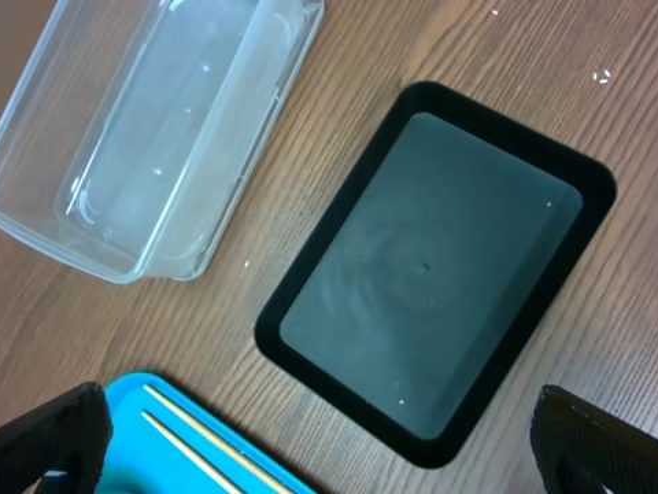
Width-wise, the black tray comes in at 20cm.
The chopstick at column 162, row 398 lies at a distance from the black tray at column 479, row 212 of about 33cm.
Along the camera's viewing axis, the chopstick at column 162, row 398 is 42cm out.
